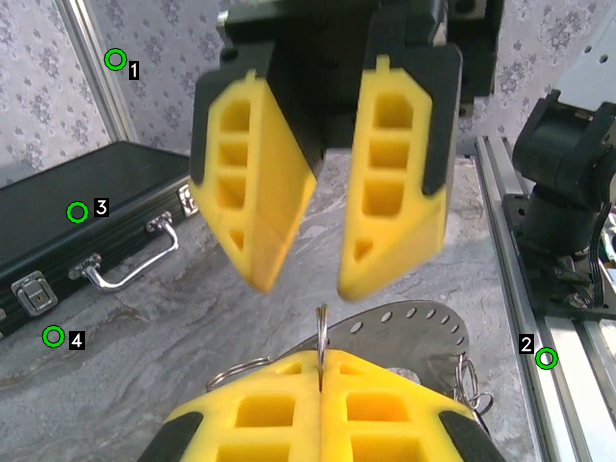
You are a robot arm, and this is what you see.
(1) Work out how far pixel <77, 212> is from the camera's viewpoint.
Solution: 410 mm
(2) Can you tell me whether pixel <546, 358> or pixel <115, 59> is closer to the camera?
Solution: pixel <546, 358>
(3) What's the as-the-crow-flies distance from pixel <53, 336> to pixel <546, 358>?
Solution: 431 mm
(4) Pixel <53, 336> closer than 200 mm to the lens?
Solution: no
